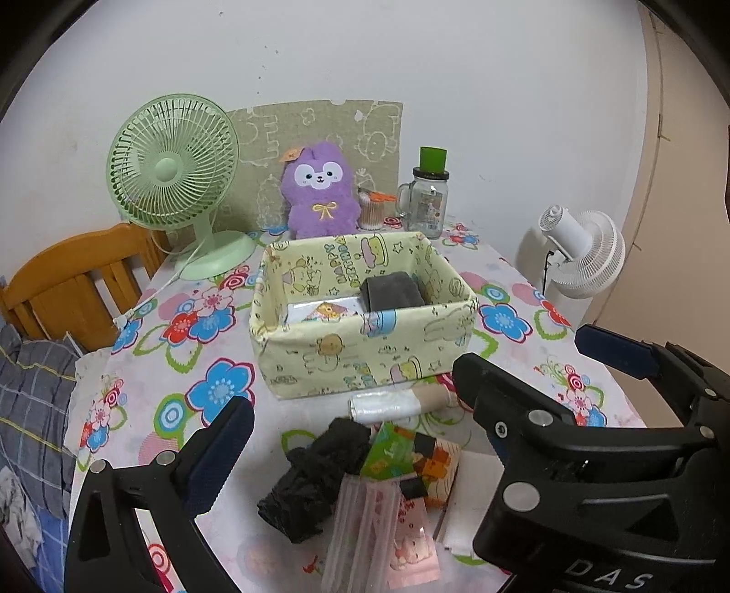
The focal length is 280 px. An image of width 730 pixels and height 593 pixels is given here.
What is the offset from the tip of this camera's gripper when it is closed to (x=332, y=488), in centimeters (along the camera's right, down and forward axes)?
(-2.6, 8.9, 4.6)

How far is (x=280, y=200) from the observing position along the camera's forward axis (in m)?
0.560

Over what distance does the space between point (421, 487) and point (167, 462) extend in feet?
0.576

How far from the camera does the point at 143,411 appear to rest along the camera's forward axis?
231 mm

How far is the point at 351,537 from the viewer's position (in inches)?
6.00

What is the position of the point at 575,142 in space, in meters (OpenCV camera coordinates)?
(0.665, -0.566, 0.574)

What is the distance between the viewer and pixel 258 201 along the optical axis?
0.547 metres

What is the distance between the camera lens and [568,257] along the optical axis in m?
0.637

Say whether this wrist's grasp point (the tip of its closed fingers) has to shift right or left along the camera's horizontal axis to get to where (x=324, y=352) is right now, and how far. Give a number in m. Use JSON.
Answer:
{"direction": "left", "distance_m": 0.034}

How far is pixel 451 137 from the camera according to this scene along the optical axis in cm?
54.3

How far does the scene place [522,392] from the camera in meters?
0.073

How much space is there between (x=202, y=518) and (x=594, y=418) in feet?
1.364

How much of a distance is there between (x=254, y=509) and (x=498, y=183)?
0.835 metres

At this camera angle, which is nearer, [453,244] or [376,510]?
[376,510]

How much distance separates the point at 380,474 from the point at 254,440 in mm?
122

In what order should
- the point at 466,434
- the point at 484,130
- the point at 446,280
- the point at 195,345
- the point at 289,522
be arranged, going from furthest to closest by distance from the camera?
the point at 484,130
the point at 195,345
the point at 446,280
the point at 466,434
the point at 289,522

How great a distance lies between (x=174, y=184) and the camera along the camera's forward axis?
28.9 centimetres

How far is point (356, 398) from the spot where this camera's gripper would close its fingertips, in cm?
12.4

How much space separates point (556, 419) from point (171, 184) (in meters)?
0.448

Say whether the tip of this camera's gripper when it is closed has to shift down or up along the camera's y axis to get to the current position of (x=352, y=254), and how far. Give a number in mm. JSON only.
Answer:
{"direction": "up", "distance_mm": 113}

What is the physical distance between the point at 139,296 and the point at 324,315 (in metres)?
0.617

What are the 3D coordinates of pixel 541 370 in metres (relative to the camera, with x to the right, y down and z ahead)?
(0.214, 0.063, 0.294)

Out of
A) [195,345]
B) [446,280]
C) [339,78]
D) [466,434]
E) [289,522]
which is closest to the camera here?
[289,522]

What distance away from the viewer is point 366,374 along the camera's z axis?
0.833 feet

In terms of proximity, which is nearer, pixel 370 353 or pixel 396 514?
pixel 396 514

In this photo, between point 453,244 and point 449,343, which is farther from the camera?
point 453,244

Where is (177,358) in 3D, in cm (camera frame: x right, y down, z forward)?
(-24.4, 5.1, 29.7)
